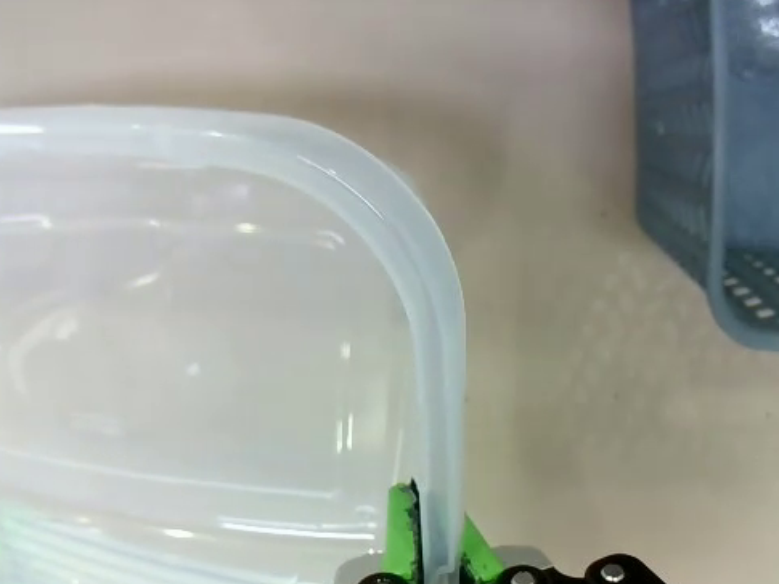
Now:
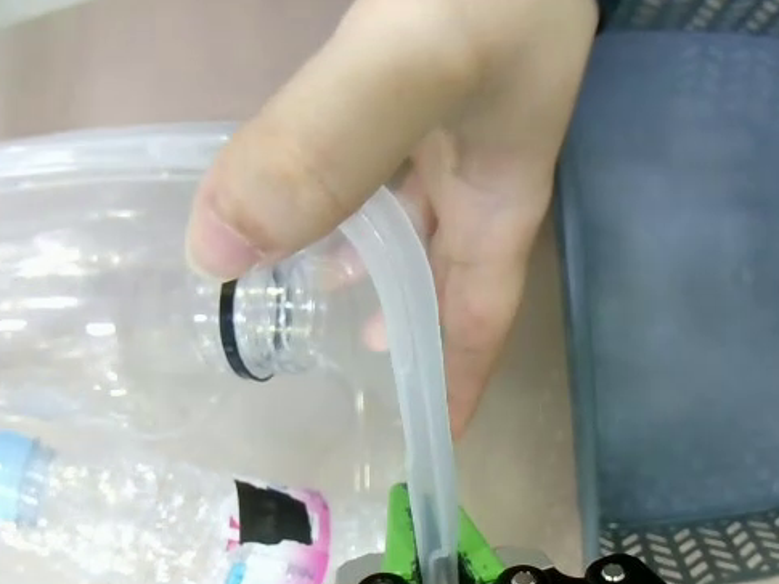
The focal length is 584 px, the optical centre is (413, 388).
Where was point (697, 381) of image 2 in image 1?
[764, 95]
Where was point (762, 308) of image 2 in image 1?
out of view
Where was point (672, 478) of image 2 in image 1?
[737, 199]
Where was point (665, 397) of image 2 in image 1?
[732, 104]
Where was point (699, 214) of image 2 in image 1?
out of view
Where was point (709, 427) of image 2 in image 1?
[775, 149]
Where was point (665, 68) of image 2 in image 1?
out of view
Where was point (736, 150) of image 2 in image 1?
out of view
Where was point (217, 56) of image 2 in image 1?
out of view
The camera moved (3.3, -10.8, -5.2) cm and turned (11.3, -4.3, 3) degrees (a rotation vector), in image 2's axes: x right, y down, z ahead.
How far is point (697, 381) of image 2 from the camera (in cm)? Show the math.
Match in image 1: (764, 95)
Lens distortion: too large to triangulate
Estimated depth: about 29.9 cm
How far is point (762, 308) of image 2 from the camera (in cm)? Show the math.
Match in image 1: out of view, so can't triangulate
Estimated depth: about 28.5 cm
